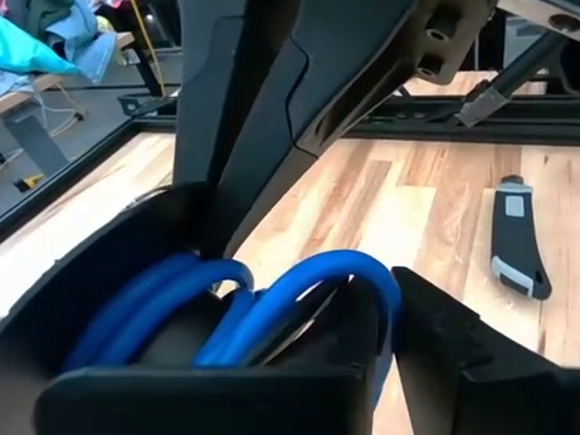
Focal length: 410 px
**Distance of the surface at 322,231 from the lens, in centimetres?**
Somewhere near 39.4 cm.

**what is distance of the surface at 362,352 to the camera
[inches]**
About 2.4 in from the camera.

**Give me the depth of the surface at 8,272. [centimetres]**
That's 49.8 cm.

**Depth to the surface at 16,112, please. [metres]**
The depth is 1.177 m.

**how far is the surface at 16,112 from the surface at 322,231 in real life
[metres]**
I get 1.132 m.

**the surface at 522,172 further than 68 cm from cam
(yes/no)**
no

